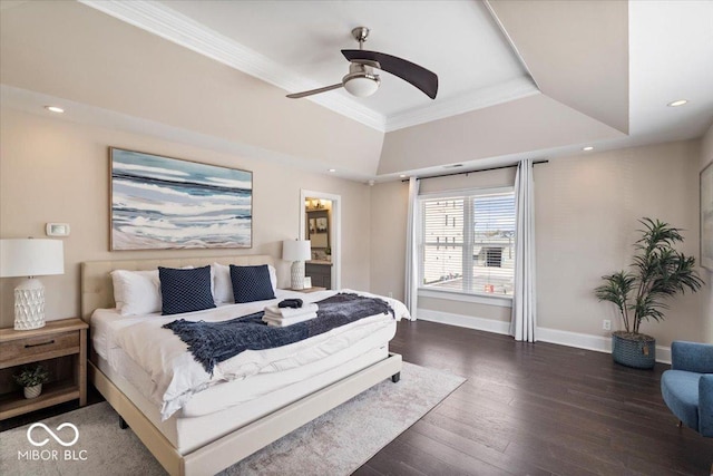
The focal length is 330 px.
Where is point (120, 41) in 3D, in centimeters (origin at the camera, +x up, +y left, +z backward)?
(145, 174, -246)

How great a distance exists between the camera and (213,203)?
13.4 feet

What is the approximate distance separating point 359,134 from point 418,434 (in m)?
3.70

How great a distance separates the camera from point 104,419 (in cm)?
265

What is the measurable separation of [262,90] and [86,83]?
1.42m

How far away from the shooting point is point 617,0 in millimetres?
1828

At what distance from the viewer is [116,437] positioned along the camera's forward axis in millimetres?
2420

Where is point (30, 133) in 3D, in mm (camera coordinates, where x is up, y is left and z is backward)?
(909, 2827, -2900)

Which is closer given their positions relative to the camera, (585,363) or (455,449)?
(455,449)

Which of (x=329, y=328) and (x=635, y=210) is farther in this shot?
(x=635, y=210)

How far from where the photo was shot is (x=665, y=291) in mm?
3834

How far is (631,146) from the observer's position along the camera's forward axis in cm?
414

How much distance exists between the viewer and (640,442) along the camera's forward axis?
2.42 meters

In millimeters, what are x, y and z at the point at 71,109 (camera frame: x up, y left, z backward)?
(1081, 2402, -2820)

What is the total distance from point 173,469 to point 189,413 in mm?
320

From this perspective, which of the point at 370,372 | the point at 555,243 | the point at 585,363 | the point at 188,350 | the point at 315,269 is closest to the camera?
the point at 188,350

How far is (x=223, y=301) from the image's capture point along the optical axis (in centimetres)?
363

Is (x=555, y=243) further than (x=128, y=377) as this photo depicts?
Yes

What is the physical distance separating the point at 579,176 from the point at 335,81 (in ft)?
11.3

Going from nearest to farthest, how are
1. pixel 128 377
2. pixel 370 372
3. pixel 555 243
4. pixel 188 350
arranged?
pixel 188 350
pixel 128 377
pixel 370 372
pixel 555 243

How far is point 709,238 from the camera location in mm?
3227

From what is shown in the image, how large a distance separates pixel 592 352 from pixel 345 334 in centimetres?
354

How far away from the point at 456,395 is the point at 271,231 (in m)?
3.17
